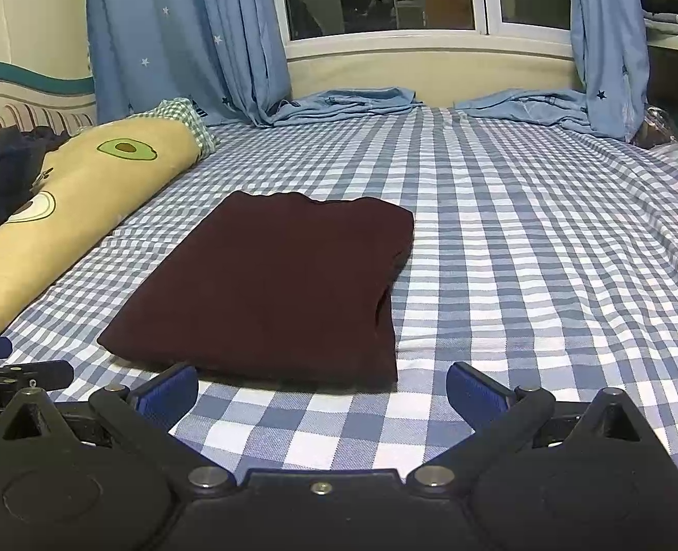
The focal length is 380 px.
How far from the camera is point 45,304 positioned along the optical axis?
1.482 feet

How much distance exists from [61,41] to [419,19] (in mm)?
1484

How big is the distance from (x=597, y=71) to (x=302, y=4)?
3.749 feet

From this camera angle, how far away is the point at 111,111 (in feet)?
4.52

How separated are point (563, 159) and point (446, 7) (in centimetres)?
91.5

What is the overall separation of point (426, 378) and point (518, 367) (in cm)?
8.0

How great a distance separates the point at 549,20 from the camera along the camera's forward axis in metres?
1.08

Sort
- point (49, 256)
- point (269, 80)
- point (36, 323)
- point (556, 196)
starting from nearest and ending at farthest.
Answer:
1. point (36, 323)
2. point (49, 256)
3. point (556, 196)
4. point (269, 80)

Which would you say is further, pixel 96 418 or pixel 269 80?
pixel 269 80

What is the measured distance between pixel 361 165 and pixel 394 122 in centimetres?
45.3

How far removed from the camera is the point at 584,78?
0.97 meters

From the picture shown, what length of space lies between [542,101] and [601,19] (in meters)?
0.39

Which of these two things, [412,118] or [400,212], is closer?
[400,212]

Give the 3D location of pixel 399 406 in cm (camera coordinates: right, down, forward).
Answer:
(4.6, 9.8, 27.5)

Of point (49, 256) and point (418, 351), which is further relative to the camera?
point (49, 256)

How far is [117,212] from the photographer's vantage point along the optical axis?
25.88 inches

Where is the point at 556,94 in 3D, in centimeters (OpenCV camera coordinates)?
(75.7, -62.0, 106.5)

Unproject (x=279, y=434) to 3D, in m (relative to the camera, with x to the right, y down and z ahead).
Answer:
(-0.043, 0.117, 0.263)

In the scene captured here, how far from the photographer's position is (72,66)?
3.796 ft

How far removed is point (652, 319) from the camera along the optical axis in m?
0.30

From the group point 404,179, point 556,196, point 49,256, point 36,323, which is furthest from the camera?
point 404,179

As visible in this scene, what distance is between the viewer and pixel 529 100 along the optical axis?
1111 millimetres

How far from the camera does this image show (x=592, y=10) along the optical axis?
31.74 inches
